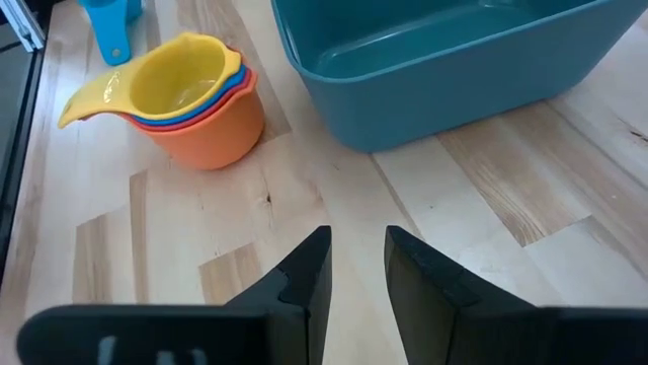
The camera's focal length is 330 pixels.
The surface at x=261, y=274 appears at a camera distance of 19.5 cm.
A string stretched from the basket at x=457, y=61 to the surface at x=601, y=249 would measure 12.3 cm.
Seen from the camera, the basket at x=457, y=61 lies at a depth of 15.5 cm.
